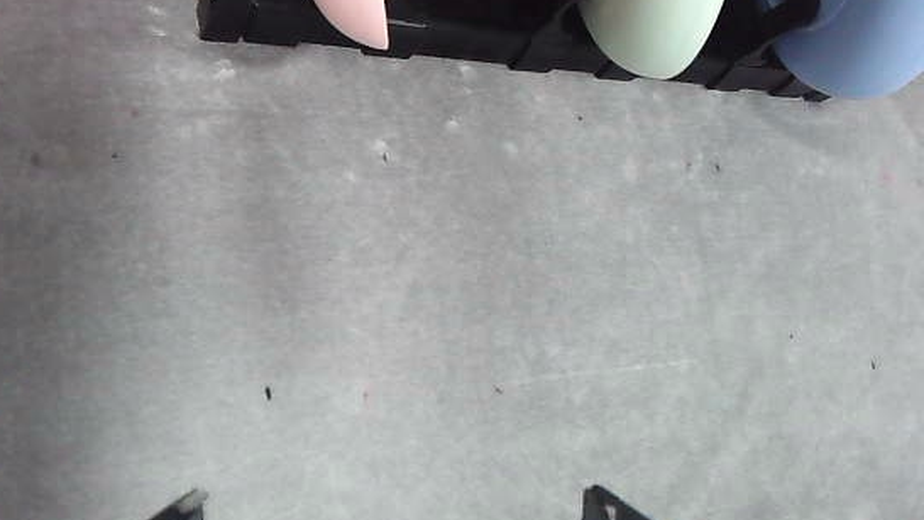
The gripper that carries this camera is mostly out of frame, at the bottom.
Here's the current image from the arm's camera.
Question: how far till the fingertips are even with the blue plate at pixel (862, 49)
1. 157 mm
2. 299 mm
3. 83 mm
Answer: 2

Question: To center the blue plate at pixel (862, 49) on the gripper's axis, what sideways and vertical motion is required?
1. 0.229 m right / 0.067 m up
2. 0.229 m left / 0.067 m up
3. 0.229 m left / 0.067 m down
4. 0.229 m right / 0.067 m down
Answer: 1

